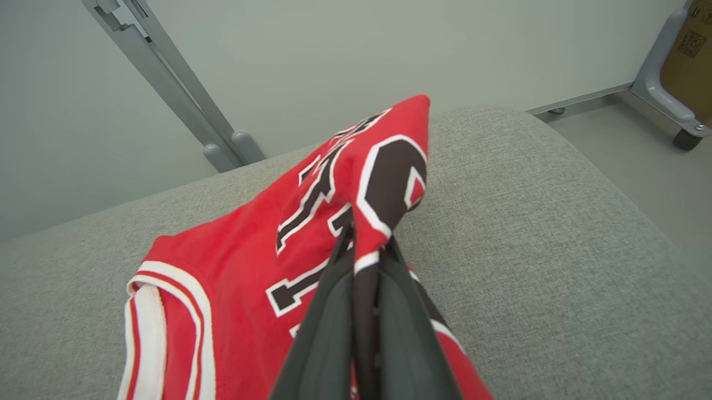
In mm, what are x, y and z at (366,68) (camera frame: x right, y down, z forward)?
(20, -241, 503)

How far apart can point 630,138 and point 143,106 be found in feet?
3.60

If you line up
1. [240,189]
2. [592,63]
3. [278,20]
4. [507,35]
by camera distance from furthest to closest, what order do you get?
[592,63] > [507,35] > [278,20] > [240,189]

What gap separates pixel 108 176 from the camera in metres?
0.56

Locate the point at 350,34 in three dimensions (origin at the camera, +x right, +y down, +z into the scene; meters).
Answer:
(-0.009, -0.277, 0.456)

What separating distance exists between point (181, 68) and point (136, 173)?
0.28 m

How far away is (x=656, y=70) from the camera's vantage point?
0.62 metres

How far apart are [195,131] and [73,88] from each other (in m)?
0.19

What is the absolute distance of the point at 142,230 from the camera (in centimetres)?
23.7

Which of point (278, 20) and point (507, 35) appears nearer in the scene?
point (278, 20)

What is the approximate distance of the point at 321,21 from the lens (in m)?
0.43

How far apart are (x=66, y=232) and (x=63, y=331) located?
0.13 metres

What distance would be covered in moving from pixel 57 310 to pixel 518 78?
78.4 cm

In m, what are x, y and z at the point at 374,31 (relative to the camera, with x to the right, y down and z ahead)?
(0.031, -0.285, 0.460)

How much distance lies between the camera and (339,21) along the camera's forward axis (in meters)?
0.44

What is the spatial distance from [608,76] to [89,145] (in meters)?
1.14

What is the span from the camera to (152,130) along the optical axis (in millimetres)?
506

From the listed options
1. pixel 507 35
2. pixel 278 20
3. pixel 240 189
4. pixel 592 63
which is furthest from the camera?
pixel 592 63

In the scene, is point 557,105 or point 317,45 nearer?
point 317,45

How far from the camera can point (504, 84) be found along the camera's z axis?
59.2 cm

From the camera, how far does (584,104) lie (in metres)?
0.73

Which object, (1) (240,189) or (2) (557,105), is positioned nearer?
(1) (240,189)

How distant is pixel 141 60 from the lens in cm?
41.2
